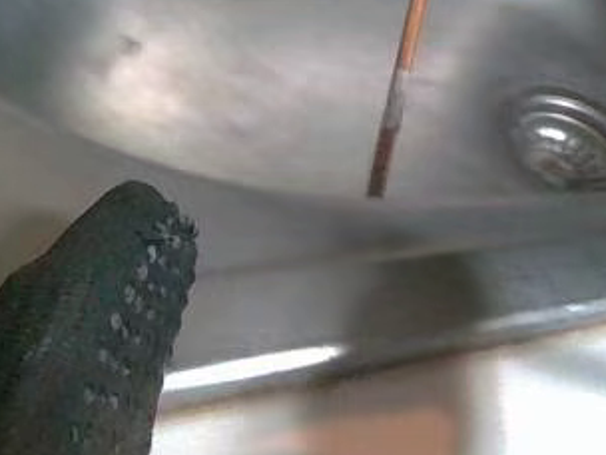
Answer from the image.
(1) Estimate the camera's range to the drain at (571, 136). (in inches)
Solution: 18.7
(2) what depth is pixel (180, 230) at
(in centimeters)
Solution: 9.7
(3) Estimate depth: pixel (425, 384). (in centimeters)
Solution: 12.7
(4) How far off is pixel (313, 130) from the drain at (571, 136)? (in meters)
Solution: 0.167
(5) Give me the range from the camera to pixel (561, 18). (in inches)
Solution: 20.5
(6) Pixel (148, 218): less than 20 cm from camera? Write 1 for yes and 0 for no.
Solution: 1
